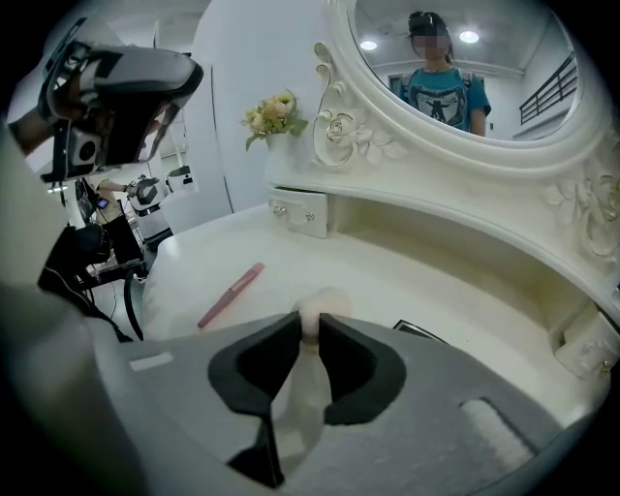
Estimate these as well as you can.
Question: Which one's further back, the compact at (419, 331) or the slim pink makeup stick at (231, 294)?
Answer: The slim pink makeup stick is further away.

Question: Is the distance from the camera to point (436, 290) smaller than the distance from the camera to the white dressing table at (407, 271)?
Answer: Yes.

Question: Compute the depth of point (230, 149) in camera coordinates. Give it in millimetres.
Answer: Estimated at 869 millimetres.

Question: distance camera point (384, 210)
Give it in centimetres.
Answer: It's 26.7 centimetres away.

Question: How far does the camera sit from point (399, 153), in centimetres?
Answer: 20.8 centimetres or so.

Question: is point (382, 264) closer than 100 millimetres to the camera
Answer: No.

